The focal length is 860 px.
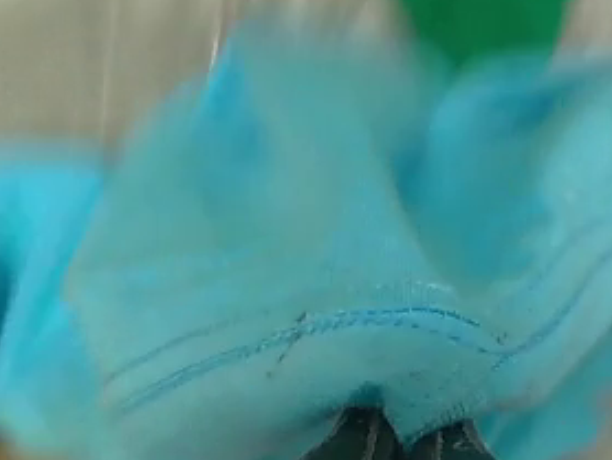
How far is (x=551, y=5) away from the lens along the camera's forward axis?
320mm

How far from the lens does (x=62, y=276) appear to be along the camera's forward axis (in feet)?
0.889

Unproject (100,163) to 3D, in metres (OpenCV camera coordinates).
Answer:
(-0.063, -0.020, 0.288)

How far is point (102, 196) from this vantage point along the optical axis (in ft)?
0.889

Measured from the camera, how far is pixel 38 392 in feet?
0.877

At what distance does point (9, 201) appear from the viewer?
0.277 metres

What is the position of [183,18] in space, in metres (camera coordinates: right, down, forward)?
(-0.040, -0.071, 0.308)

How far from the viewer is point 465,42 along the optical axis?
319 millimetres

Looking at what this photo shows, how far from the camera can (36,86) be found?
29.3 centimetres

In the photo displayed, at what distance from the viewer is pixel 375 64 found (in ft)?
1.033

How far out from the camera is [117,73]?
299mm
